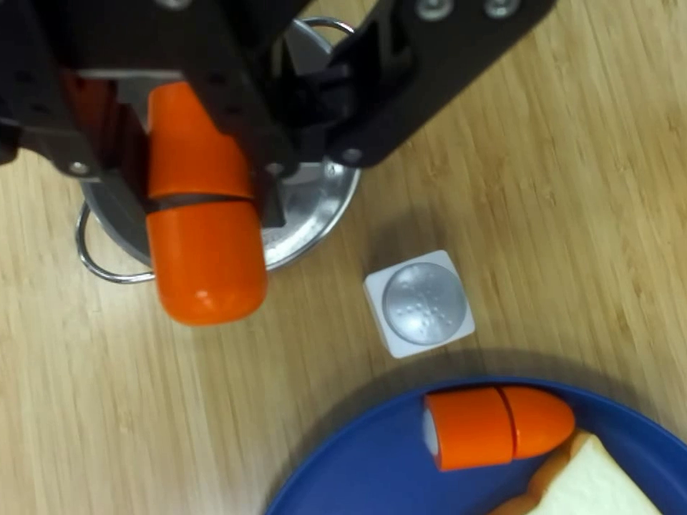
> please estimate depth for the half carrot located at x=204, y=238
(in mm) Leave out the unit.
143
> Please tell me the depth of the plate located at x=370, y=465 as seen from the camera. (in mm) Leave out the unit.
250
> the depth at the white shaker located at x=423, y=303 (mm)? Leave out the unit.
197
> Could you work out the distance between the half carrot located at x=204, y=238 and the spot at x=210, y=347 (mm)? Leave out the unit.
125
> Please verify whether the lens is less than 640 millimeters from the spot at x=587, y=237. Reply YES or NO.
YES.
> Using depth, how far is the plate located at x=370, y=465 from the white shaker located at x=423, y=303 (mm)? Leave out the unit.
99
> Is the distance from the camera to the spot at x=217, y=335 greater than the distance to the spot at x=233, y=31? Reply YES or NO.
YES.
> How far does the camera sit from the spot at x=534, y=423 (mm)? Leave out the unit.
229
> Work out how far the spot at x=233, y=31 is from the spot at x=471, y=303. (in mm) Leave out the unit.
214
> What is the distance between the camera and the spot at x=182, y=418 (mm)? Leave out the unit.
250
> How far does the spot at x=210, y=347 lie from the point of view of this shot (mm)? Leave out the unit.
255
